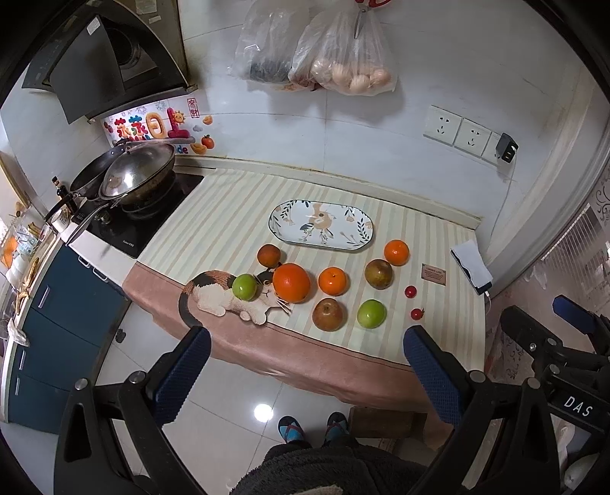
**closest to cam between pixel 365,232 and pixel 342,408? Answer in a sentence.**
In the depth comparison of pixel 365,232 and pixel 342,408, the closer one is pixel 365,232.

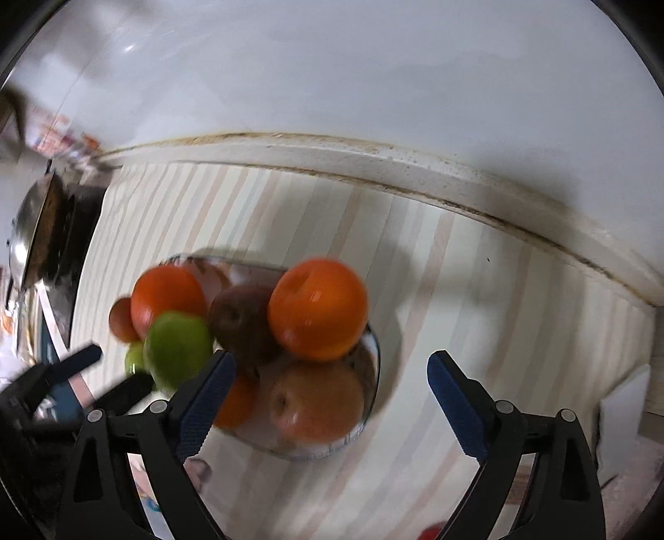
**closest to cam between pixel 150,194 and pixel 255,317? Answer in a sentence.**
In the depth comparison of pixel 150,194 and pixel 255,317, the closer one is pixel 255,317.

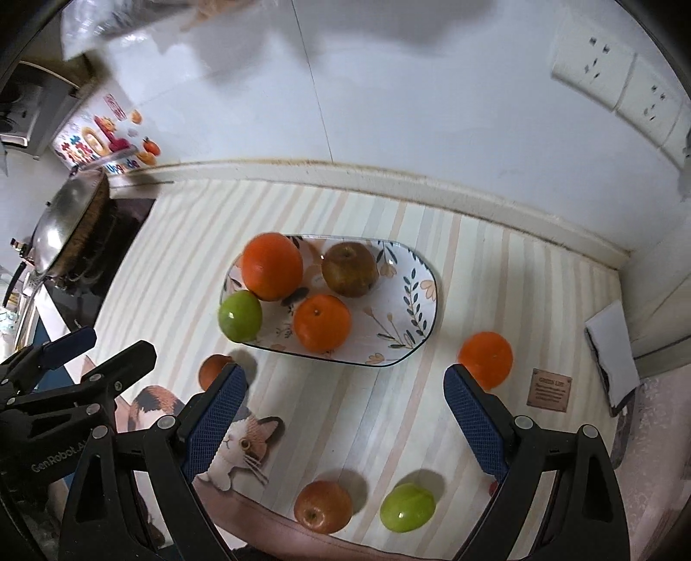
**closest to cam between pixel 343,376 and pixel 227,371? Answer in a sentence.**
In the depth comparison of pixel 343,376 and pixel 227,371, the closer one is pixel 227,371.

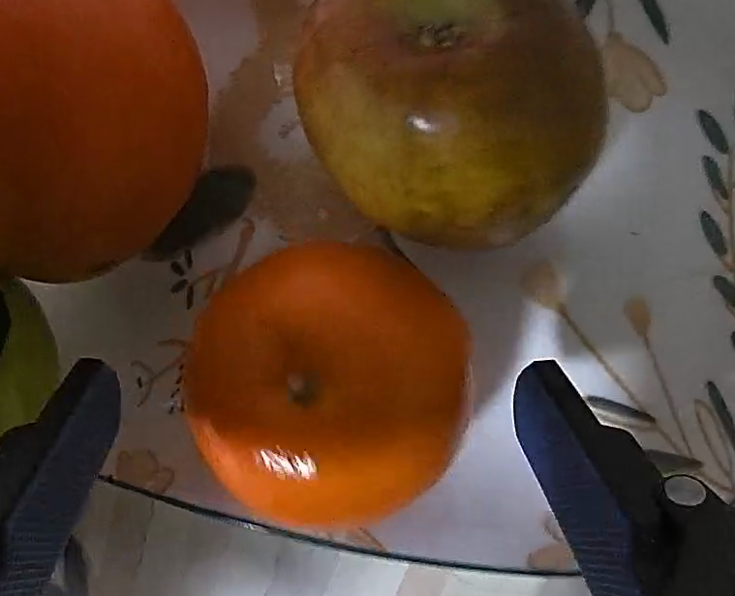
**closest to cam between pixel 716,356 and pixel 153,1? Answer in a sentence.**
In the depth comparison of pixel 716,356 and pixel 153,1, the closer one is pixel 153,1.

